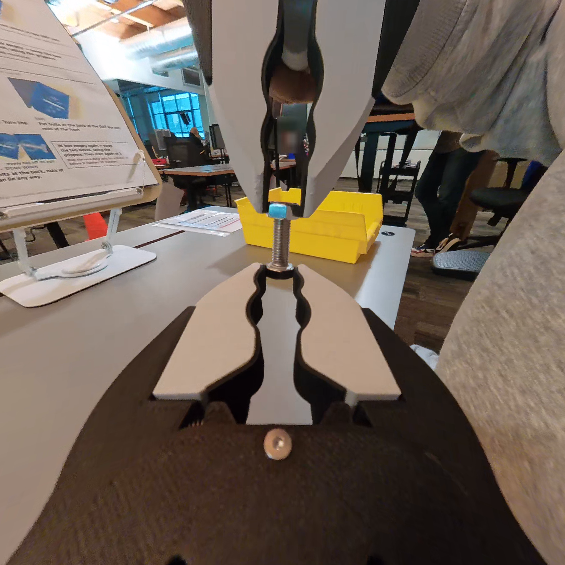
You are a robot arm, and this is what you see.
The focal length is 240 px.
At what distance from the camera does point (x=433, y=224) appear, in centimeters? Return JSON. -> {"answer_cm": 200.2}
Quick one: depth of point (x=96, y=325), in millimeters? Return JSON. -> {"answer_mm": 323}
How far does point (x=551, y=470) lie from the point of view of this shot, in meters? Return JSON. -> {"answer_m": 0.130}
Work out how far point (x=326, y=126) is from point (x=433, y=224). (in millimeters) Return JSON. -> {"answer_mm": 2318}
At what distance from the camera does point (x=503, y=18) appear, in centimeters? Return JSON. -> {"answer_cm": 17.1}
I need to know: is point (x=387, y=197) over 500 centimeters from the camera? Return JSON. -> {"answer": false}
